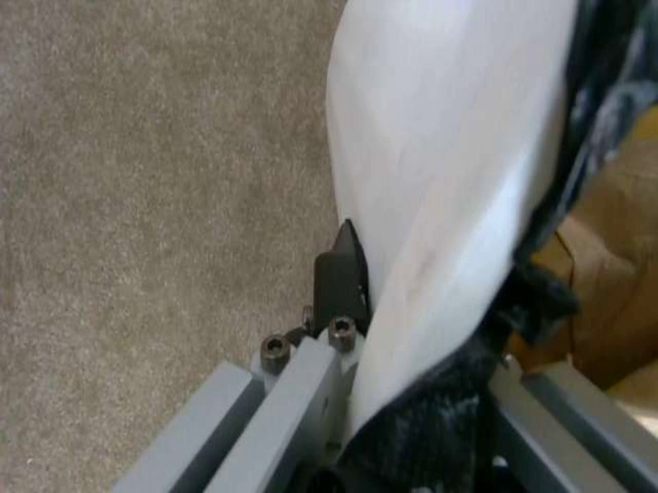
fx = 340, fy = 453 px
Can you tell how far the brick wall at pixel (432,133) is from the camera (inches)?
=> No brick wall in view
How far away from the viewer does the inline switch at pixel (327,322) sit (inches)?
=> No inline switch in this image
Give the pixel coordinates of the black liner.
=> (425,424)
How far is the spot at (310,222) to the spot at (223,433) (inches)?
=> 10.4
